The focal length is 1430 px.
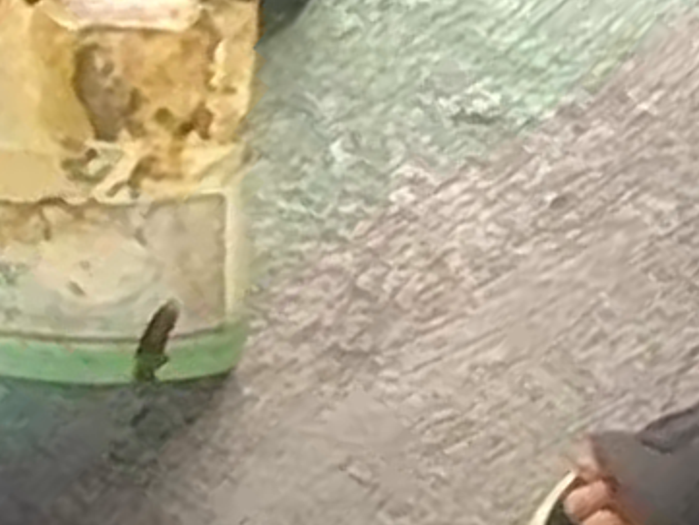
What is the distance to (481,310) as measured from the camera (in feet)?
2.83

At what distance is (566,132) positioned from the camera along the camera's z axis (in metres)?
0.95

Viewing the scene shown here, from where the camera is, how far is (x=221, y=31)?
0.63m

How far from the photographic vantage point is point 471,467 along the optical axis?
0.80 metres

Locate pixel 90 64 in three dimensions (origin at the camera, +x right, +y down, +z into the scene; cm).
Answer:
(-11.7, -8.9, 64.3)

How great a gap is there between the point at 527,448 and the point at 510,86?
0.26 meters

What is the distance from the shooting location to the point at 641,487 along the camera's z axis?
2.497 feet

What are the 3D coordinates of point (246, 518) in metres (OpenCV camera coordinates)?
(-0.056, 0.139, 0.773)

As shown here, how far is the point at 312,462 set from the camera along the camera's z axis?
2.608 feet

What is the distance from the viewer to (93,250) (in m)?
0.69

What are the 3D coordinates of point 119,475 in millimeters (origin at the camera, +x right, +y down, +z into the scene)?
(-127, 118, 777)

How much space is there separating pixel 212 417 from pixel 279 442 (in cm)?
4.1

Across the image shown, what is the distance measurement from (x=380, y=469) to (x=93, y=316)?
7.20 inches

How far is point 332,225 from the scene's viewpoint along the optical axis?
0.89m

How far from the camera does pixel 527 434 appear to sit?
2.674ft

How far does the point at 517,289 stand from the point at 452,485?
0.14 m
